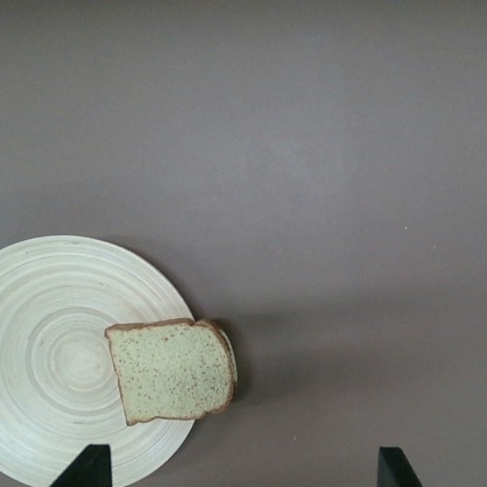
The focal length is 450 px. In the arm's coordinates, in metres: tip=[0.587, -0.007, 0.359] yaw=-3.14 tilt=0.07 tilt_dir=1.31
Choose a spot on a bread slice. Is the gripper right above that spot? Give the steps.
Bread slice: pixel (174, 366)
Spot straight below the gripper: (272, 288)
Gap right in the picture ≈ -0.106 m
Gap up in the picture ≈ -0.075 m
Picture right, in the arm's axes = (cos(yaw), sin(yaw)) = (cos(-3.14), sin(-3.14)) = (-1.000, -0.002)
Picture up, in the arm's axes = (-sin(yaw), cos(yaw)) = (0.002, -1.000)
Move = gap right × picture right + gap up × picture up = -0.106 × (-1.000, -0.002) + (-0.075) × (0.002, -1.000) = (0.106, 0.075) m
Target = tip + move = (0.587, -0.007) + (0.106, 0.075) = (0.693, 0.068) m
Length of the move = √(0.106² + 0.075²) = 0.130 m
Lined up (within 0.02 m)? 0.130 ≥ 0.02, so no
